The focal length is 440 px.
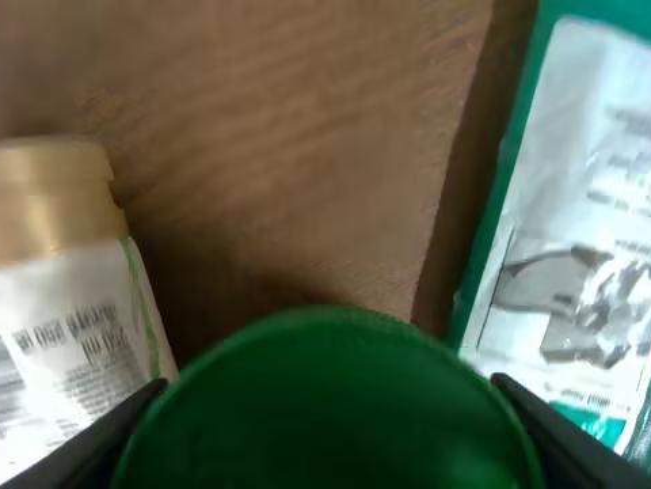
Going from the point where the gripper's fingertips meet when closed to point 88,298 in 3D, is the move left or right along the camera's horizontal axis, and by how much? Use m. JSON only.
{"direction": "left", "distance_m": 0.057}

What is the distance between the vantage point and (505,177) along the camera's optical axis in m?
0.13

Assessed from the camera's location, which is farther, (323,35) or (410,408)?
(323,35)

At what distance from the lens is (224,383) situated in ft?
0.23

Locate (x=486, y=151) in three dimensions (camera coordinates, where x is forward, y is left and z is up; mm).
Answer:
(147, -54, 31)

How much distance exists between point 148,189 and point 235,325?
5.3 centimetres

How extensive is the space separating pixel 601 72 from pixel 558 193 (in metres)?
0.04

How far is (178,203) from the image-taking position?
14.5 centimetres

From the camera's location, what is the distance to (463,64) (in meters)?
0.14

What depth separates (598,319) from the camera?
132 millimetres

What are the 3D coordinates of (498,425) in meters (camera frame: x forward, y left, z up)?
(0.072, -0.029, -0.030)

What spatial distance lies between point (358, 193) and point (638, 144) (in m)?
0.09

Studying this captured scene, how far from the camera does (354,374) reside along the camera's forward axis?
0.07m

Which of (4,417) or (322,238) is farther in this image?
(322,238)

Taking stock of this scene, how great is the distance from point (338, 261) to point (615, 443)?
105 millimetres

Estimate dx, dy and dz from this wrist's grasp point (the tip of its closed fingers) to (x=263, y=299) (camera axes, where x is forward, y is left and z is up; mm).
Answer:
(54, 22, 15)

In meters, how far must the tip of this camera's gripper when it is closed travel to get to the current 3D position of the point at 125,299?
0.06

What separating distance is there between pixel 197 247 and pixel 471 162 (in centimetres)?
9.6

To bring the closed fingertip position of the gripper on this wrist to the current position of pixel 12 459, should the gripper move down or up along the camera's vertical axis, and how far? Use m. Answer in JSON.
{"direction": "down", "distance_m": 0.019}

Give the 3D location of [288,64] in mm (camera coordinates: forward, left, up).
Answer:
(142, 12, 58)

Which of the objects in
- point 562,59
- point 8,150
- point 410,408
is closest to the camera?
point 410,408

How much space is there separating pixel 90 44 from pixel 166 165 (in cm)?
4.4

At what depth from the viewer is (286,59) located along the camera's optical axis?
0.465 feet

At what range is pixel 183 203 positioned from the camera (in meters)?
0.14

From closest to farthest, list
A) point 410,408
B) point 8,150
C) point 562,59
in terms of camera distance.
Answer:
point 410,408 → point 8,150 → point 562,59

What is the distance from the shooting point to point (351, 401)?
0.227 ft
